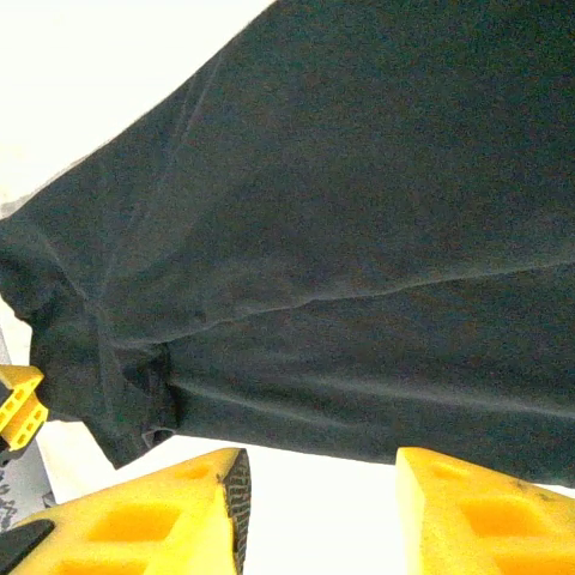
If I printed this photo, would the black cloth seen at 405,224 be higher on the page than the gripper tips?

Yes

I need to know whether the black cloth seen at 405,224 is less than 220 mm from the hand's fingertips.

Yes

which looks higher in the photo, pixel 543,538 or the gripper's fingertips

The gripper's fingertips

